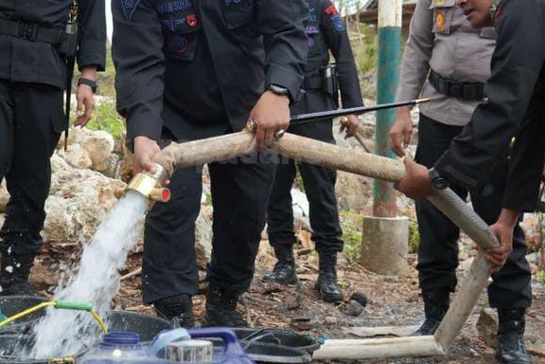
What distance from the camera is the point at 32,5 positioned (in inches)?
161

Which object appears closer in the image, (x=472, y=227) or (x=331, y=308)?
(x=472, y=227)

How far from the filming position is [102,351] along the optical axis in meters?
2.12

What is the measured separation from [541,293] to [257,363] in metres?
4.26

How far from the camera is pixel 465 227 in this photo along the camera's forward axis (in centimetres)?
335

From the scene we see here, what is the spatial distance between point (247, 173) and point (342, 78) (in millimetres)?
2302

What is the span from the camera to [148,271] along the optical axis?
358cm

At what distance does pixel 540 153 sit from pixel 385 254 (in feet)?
10.3

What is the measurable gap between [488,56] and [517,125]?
95cm

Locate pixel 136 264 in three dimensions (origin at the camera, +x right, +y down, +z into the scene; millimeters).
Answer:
(-921, 560, 5553)

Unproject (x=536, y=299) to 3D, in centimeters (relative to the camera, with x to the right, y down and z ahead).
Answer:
(189, 84, 601)

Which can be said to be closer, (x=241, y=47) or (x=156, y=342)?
(x=156, y=342)

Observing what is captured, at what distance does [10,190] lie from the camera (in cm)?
421

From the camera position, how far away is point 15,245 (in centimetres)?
427

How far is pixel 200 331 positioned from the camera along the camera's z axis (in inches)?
89.7

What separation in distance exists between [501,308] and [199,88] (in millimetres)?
1781

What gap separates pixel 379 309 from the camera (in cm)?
536

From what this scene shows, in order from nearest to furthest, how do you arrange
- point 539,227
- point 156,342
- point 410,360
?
point 156,342
point 410,360
point 539,227

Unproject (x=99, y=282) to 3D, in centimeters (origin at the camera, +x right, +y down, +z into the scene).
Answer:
(-60, 35, 284)

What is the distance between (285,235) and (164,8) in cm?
273

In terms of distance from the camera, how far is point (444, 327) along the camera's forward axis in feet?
12.1

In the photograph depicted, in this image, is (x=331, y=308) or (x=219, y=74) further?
(x=331, y=308)

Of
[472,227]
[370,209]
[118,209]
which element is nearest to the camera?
[118,209]
